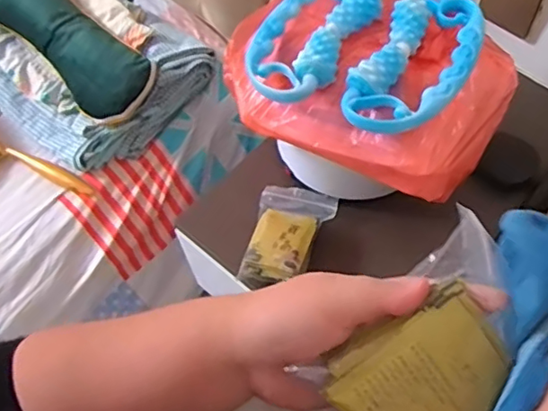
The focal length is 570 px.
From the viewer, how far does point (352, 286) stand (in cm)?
29.3

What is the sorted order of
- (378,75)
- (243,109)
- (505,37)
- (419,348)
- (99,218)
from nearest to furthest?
(419,348) → (378,75) → (243,109) → (505,37) → (99,218)

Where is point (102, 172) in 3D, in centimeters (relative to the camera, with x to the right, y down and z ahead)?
(-29.3, -5.7, 104.1)

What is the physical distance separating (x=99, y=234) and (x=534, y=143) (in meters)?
0.745

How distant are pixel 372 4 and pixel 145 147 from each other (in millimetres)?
559

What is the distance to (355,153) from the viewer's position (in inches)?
23.69

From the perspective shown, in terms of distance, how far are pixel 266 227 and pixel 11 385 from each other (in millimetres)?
398

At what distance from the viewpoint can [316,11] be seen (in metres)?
0.684

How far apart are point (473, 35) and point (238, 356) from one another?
436 millimetres

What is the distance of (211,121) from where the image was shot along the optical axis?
1.074 m

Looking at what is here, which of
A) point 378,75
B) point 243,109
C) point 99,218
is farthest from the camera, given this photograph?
point 99,218

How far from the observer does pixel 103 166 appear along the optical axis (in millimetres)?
1041

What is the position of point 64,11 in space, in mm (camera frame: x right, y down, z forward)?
(-383, -358, 1123)

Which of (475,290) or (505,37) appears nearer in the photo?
(475,290)

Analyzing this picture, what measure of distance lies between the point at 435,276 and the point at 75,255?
82.8 cm

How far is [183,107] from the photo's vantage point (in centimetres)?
111.9

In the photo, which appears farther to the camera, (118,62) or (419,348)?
(118,62)

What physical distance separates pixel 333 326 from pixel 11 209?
2.889 ft

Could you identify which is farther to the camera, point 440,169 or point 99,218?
point 99,218

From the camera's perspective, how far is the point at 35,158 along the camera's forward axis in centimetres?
107.3

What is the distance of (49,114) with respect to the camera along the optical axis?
3.595 feet

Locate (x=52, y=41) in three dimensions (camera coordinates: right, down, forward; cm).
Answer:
(-39.1, -29.2, 108.6)

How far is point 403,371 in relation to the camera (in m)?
0.276
